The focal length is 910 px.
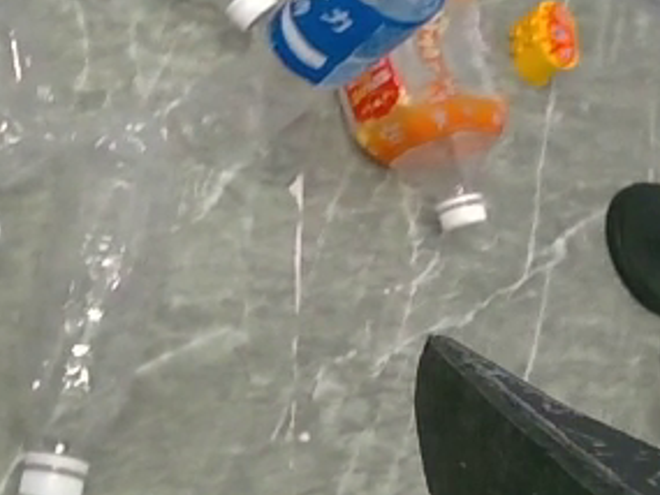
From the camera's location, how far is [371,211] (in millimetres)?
630

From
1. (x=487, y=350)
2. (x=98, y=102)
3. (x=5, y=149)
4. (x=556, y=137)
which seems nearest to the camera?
(x=5, y=149)

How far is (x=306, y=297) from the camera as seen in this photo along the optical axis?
1.896ft

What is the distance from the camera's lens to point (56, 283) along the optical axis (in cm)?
48.4

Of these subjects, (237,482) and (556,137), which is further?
(556,137)

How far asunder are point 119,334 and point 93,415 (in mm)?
50

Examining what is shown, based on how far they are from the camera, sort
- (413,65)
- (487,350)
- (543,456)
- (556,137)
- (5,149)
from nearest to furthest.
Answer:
(543,456) → (5,149) → (413,65) → (487,350) → (556,137)

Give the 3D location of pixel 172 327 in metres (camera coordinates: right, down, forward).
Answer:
(-0.092, 0.046, 0.519)

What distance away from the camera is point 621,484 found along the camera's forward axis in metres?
0.089

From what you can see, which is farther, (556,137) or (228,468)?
(556,137)

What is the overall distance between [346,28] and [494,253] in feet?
0.922

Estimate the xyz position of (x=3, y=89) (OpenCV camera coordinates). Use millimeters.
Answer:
(-186, -91, 497)

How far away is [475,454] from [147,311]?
16.24 inches

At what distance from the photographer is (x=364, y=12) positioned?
43.9 cm

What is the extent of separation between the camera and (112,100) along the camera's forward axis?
1.782ft

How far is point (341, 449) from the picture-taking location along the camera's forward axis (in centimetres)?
55.7

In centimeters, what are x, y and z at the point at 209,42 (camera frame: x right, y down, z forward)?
(-8.1, -13.7, 59.9)

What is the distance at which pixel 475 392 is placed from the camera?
0.120 m

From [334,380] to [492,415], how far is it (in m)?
0.462

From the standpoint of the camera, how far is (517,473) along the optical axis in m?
0.106

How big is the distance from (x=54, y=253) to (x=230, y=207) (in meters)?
0.122

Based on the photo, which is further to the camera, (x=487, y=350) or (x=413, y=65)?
(x=487, y=350)

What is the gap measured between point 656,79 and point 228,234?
490 mm
